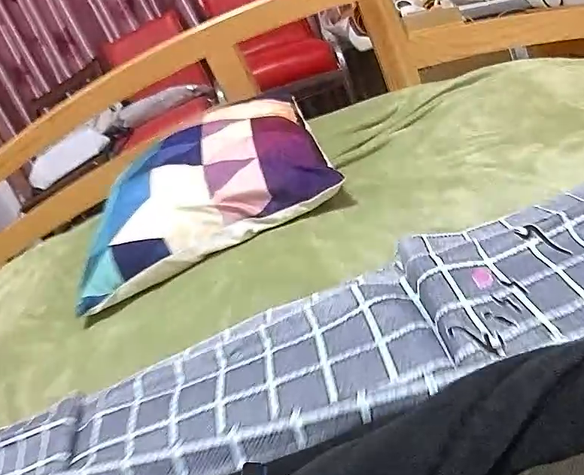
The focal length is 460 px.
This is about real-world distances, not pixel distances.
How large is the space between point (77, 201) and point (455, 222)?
2.427 ft

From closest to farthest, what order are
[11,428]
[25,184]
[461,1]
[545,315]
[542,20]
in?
[545,315], [11,428], [542,20], [461,1], [25,184]

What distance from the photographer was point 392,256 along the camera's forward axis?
0.415 metres

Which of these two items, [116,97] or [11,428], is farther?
[116,97]

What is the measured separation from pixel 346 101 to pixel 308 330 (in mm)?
1319

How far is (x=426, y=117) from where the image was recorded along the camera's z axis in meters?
0.663

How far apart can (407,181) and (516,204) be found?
14.2cm

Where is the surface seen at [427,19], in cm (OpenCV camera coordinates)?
(41.3, -72.7, 134.1)

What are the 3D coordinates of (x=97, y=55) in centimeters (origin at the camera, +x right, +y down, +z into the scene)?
(-87.5, -89.7, 192.1)

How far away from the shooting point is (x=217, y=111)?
29.06 inches

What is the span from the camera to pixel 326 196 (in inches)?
20.80

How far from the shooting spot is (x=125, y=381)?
401 millimetres

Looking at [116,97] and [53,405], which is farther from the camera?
[116,97]

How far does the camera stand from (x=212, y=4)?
175.5 centimetres

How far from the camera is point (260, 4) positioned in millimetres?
722

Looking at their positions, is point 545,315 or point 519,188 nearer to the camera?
point 545,315

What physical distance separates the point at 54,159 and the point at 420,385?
1.801 m

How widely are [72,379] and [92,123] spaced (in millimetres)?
1535

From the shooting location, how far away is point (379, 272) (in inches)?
15.40

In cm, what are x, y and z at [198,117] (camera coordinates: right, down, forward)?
(-15.1, -20.5, 74.5)

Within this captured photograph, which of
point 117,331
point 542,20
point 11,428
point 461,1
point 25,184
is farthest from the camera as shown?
point 25,184

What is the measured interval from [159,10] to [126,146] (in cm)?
76.2

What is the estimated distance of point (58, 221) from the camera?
2.931ft
